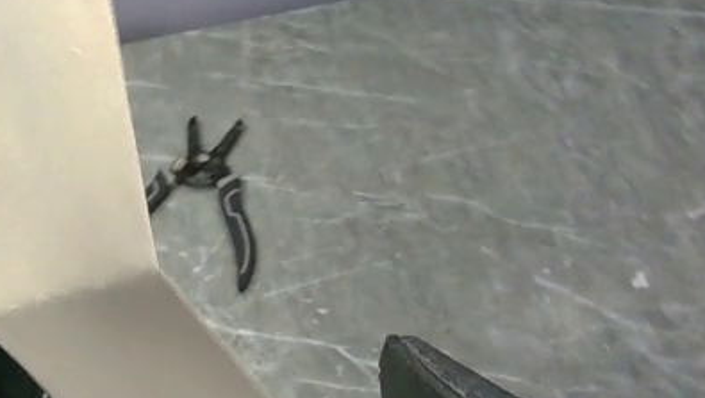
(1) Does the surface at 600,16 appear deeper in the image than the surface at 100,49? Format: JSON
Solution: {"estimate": true}
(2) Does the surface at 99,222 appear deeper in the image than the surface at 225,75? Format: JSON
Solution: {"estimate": false}
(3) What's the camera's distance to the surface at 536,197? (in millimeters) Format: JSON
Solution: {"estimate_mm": 625}
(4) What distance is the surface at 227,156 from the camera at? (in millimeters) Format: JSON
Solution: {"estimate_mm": 660}
